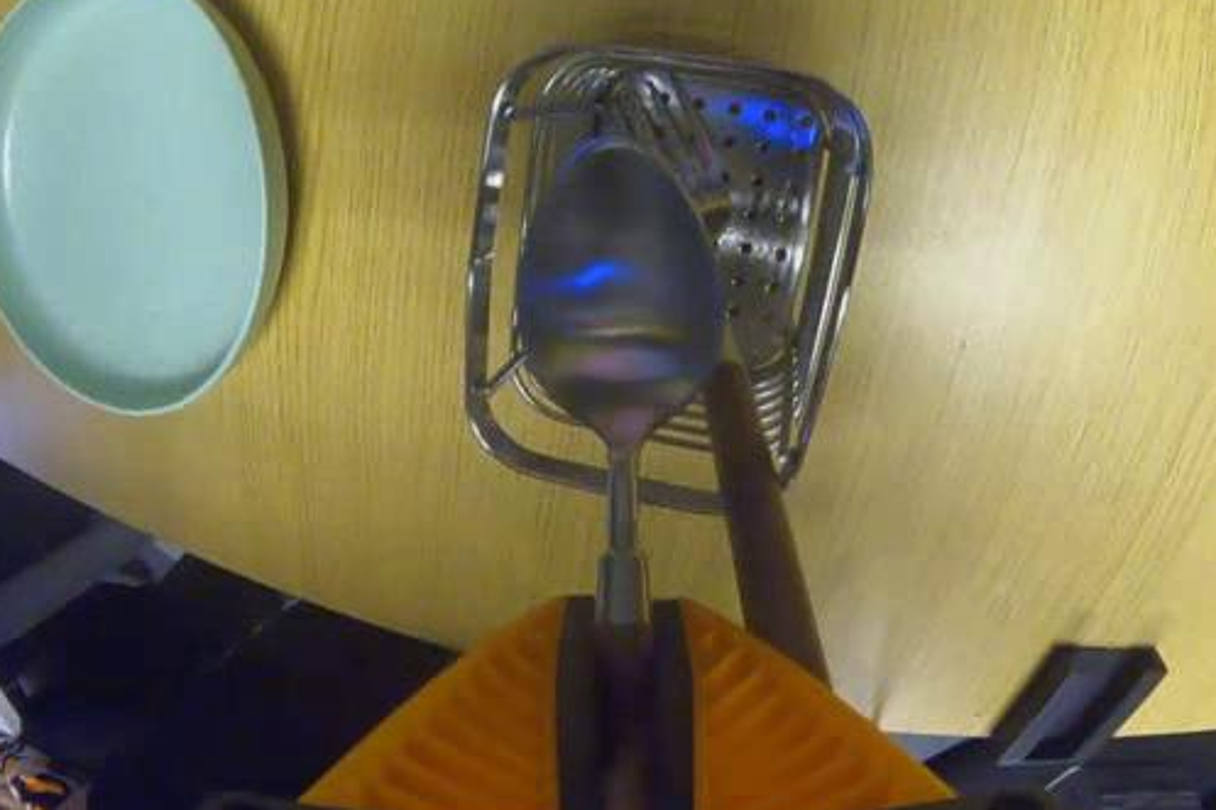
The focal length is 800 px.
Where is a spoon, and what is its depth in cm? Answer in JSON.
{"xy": [620, 312], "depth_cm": 14.5}
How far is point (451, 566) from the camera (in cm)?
31.5
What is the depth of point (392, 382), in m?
0.30
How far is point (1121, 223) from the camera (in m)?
0.22
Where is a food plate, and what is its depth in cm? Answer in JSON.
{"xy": [118, 116], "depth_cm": 28.7}
